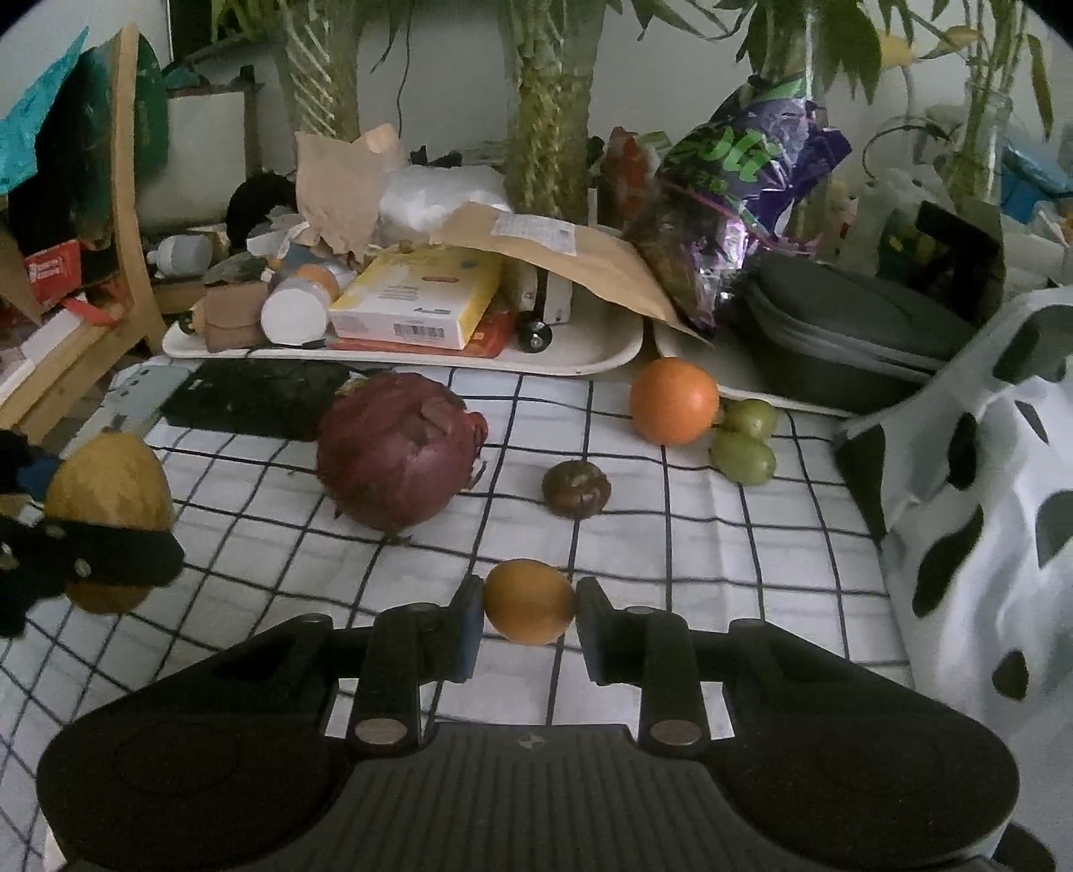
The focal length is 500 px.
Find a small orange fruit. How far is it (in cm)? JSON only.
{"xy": [530, 610], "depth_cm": 13.8}
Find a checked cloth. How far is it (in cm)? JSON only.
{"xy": [670, 536], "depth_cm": 24.4}
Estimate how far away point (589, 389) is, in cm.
32.5
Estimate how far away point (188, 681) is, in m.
0.06
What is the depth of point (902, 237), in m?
0.33
